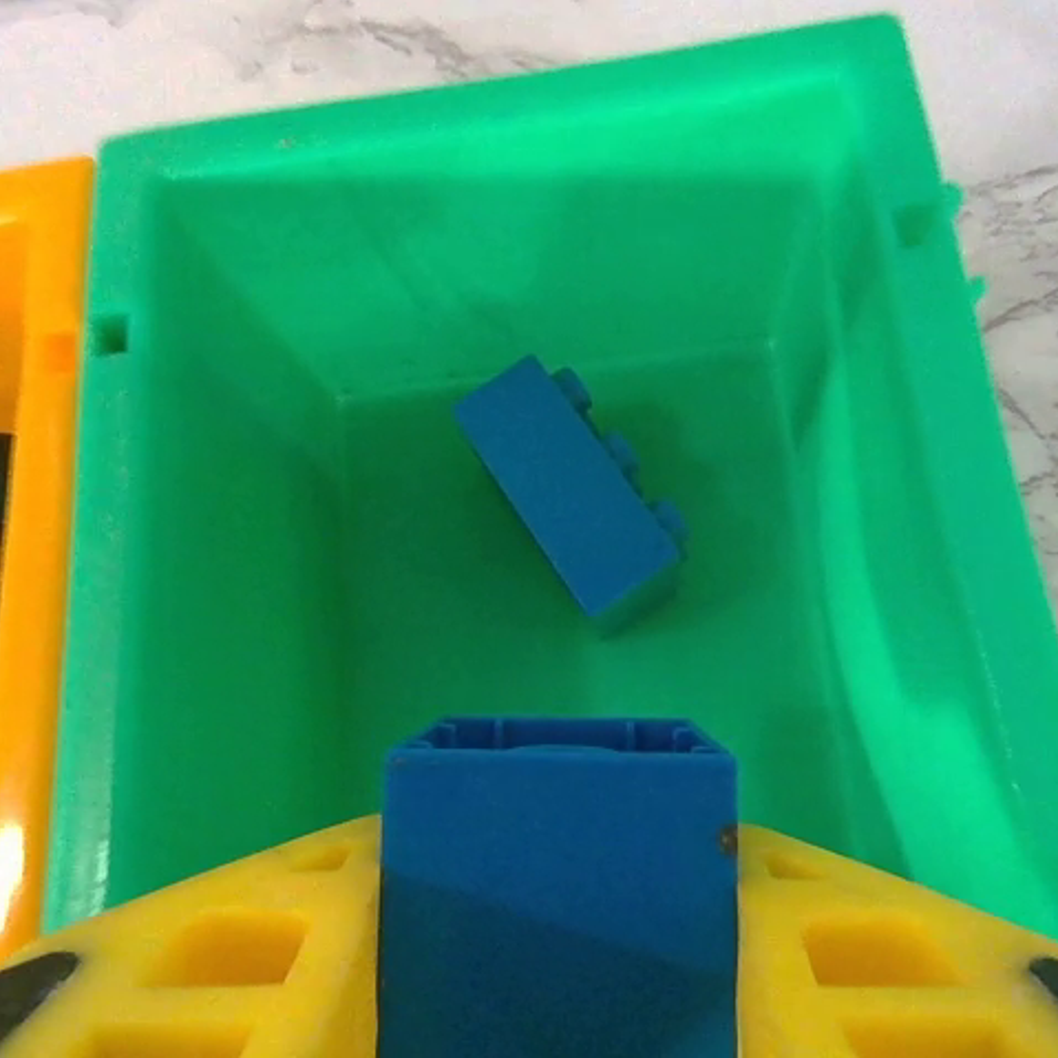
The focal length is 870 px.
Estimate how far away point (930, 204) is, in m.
0.114
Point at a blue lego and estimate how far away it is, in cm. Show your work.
Location: (559, 882)
Edge pixels: (383, 887), (736, 887)
Span in the image = 736 − 383 = 353 px
Real span ≈ 3.0 cm
Distance = focal length × real span / span in the image = 870 × 3.0 / 353 = 7.4 cm
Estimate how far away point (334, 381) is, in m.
0.189
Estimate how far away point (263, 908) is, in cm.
7.1
